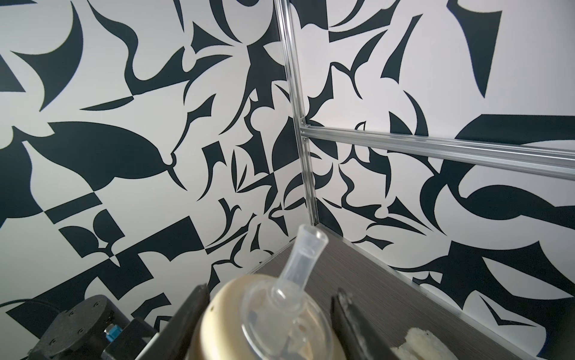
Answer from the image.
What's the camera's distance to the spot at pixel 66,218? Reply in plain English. The spot at pixel 66,218 appears at a camera distance of 46.6 centimeters.
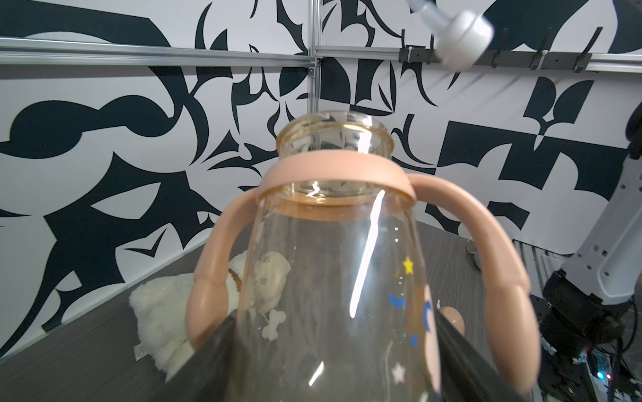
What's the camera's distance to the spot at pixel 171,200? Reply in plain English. The spot at pixel 171,200 appears at a camera distance of 55.8 centimeters.
